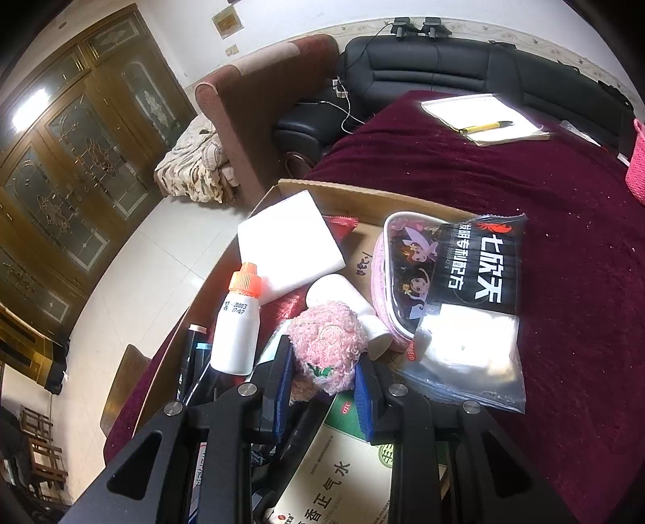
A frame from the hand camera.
Which direction should the white booklet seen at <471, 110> be pushed, toward the camera or away from the camera, so it ends up the same distance from the lens as the orange cap seen at <245, 282>? Answer in JSON. Answer: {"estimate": "toward the camera"}
If x were measured leftward from the right edge, which of the white booklet and the image centre would have the higher x, the object or the centre? Answer in JSON. Answer: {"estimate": "the centre"}
If someone who confuses left with right were asked to point at the object on the left here, which would they point at, the orange cap seen at <245, 282> or the white booklet? Answer in JSON. Answer: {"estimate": "the white booklet"}
For which would a laser rangefinder at the camera measure a shorter light flight time: the white booklet or the orange cap seen at <245, 282>? Answer in JSON. Answer: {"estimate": "the orange cap"}
